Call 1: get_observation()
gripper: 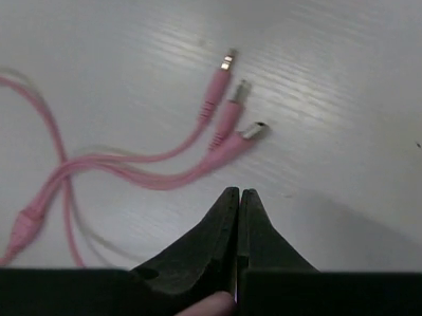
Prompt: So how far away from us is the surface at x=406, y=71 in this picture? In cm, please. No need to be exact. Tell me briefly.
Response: Around 21 centimeters.

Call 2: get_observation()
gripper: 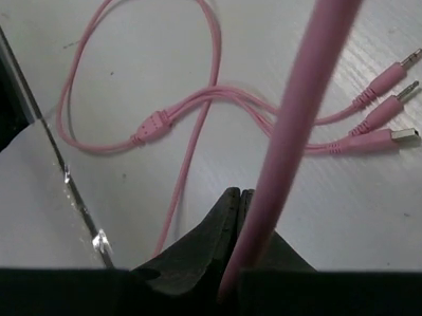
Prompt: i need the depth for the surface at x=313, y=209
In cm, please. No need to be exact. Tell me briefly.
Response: 24 centimeters or so.

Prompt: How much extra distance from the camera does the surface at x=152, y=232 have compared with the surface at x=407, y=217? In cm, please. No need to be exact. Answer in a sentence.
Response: The surface at x=152, y=232 is farther by 9 centimeters.

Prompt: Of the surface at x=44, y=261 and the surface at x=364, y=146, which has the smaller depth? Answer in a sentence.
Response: The surface at x=364, y=146 is in front.

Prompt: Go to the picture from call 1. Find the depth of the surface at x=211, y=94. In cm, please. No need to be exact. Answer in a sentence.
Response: I'd estimate 25 centimeters.

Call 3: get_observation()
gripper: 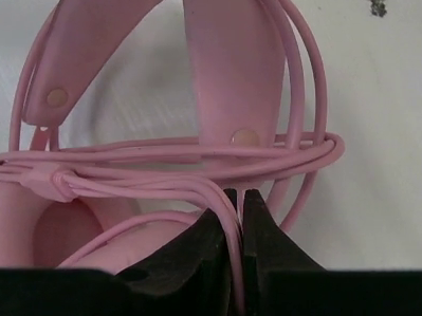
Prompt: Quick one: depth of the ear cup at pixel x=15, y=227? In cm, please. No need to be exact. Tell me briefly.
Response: Looks like 20 centimeters.

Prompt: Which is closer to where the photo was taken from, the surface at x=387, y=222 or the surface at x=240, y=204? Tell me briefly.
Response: The surface at x=240, y=204, by the look of it.

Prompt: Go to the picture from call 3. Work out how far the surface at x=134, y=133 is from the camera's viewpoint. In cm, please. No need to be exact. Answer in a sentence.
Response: The depth is 29 centimeters.

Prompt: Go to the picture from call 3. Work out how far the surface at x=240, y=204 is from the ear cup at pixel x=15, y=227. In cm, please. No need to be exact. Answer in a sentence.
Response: It's about 12 centimeters.

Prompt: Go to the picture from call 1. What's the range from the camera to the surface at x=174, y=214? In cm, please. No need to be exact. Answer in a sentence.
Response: I'd say 27 centimeters.

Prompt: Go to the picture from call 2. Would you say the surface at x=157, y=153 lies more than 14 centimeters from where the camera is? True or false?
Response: True

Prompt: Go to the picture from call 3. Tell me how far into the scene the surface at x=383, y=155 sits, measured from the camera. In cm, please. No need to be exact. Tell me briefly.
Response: Maybe 27 centimeters.

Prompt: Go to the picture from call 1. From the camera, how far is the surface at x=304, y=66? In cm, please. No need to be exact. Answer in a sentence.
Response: It's 23 centimeters away.

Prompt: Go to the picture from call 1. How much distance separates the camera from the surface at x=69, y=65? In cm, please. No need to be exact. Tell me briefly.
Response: Somewhere near 29 centimeters.

